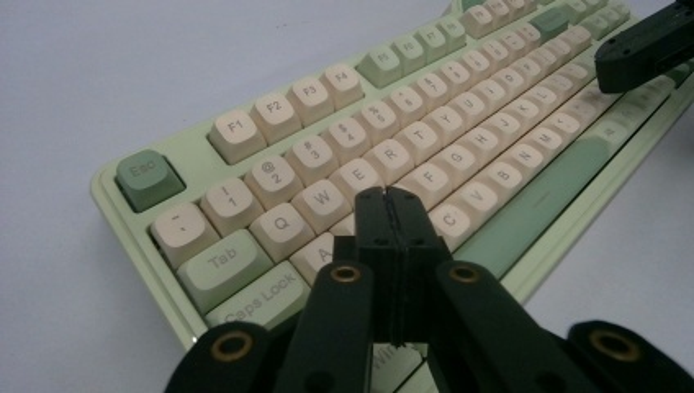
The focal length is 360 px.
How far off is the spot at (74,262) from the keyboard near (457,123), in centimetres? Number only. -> 17.8
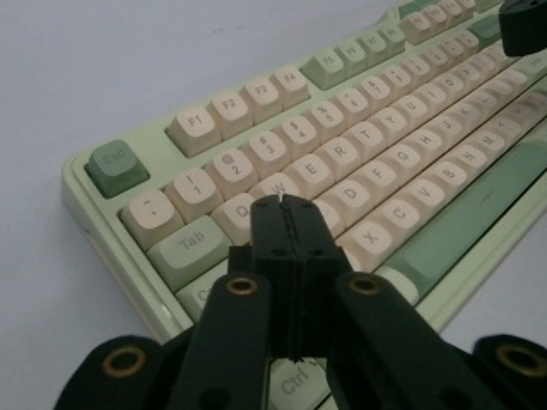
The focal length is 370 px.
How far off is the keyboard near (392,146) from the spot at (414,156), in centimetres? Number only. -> 1.3
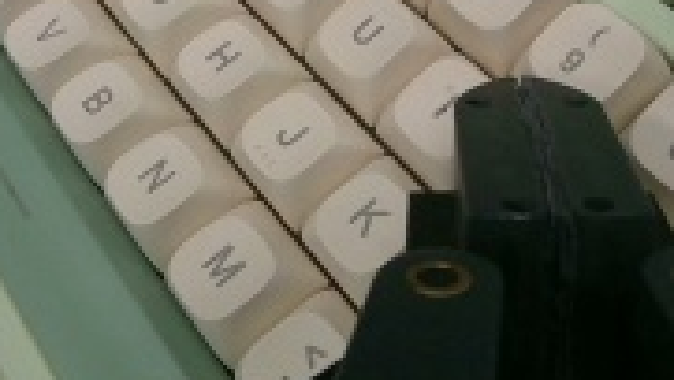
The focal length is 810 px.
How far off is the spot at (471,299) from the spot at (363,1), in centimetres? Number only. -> 7.2
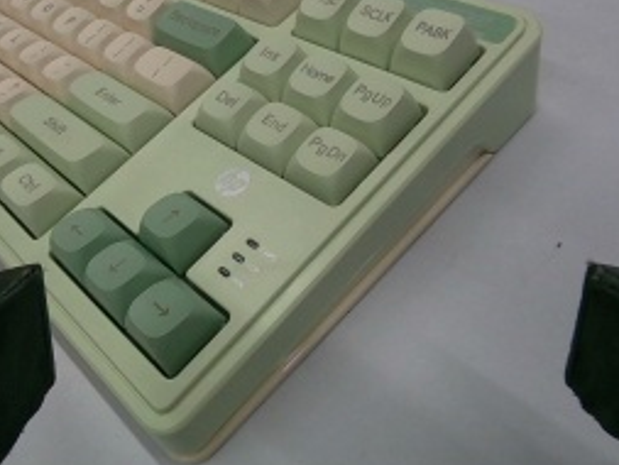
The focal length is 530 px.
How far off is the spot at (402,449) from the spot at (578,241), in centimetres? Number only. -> 7.3
